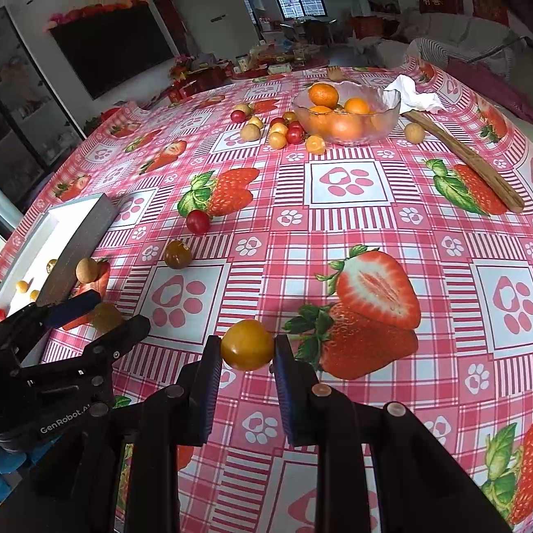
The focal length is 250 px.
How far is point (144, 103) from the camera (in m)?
2.17
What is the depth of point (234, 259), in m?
0.19
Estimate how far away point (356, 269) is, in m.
0.15
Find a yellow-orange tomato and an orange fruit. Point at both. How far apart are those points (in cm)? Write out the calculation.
Yellow-orange tomato: pixel (246, 347), depth ≈ 10.6 cm
Orange fruit: pixel (321, 93), depth ≈ 22.6 cm
Offset across the image ≈ 26.3 cm
Depth offset = 22.6 − 10.6 = 12.0 cm
Total distance = √(offset across the image² + depth offset²) = √(26.3² + 12.0²) = 28.9 cm
